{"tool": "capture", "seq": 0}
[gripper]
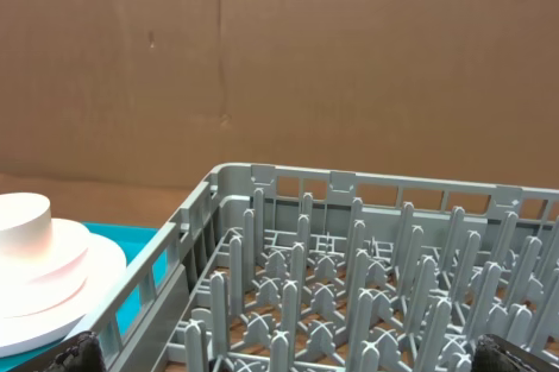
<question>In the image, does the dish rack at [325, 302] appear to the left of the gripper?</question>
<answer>Nope.</answer>
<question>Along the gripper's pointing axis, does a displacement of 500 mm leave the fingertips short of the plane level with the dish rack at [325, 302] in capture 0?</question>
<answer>Nope.</answer>
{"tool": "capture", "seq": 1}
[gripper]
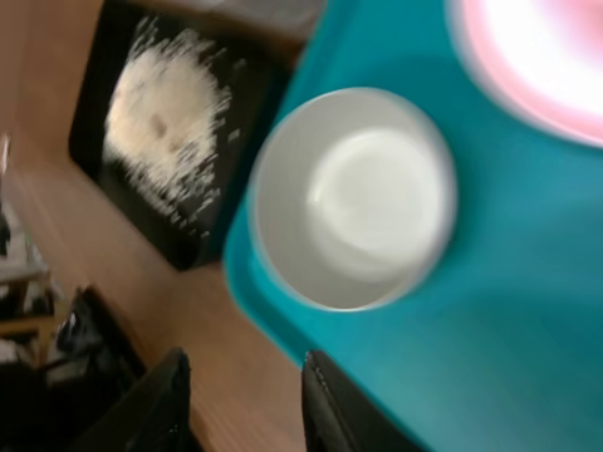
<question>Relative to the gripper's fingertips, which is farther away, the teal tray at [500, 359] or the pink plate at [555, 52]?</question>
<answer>The pink plate.</answer>
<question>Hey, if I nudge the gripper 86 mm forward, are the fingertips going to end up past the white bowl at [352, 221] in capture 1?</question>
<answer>Nope.</answer>
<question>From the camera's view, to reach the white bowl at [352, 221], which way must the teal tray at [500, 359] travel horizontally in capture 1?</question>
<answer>Left.</answer>
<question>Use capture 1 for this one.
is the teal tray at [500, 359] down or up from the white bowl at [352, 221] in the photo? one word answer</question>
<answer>Down.</answer>
